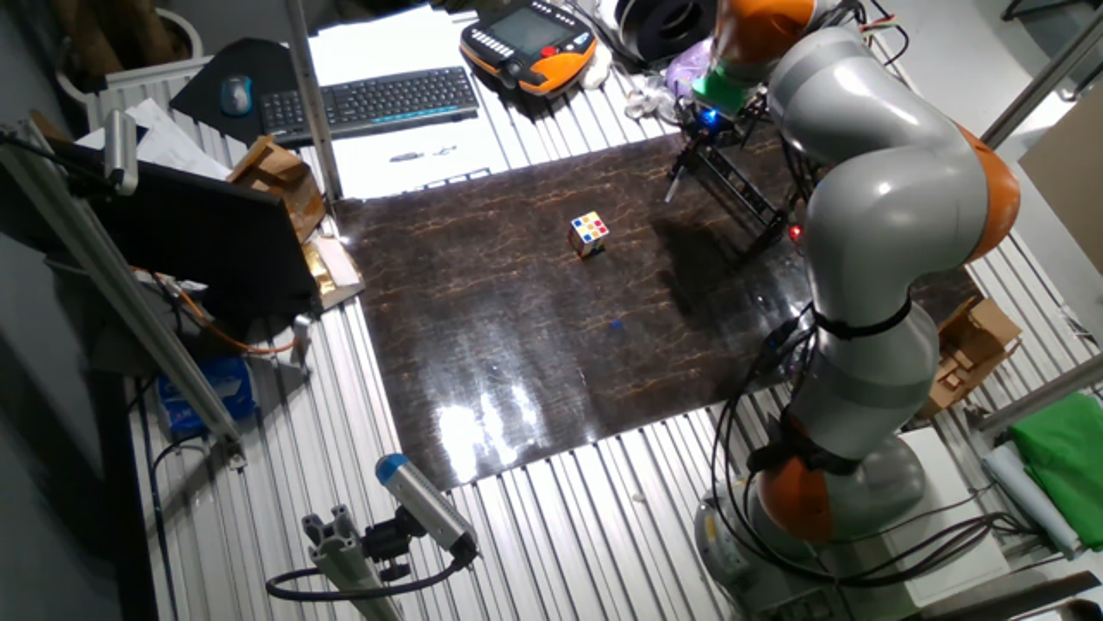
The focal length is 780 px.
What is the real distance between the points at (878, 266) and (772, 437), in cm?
29.4
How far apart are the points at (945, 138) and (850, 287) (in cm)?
18.7
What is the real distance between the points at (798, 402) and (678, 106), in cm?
59.7
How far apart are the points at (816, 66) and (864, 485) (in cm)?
49.9
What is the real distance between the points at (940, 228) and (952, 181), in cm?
4.7
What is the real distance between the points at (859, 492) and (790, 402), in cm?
13.1
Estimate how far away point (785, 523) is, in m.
0.970
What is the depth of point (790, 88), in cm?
91.6
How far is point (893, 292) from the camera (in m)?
0.805
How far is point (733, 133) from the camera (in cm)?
132.5
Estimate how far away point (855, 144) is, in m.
0.882
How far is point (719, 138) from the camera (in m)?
1.362
